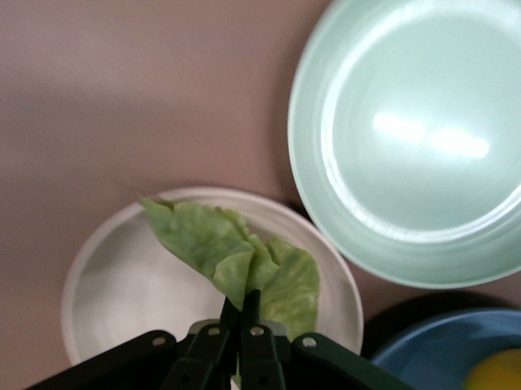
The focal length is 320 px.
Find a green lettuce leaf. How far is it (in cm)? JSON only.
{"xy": [236, 261], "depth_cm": 14.7}
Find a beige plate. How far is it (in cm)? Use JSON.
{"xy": [114, 285], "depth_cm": 21.7}
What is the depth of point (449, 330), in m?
0.228
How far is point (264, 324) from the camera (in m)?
0.130
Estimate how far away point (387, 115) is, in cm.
19.5
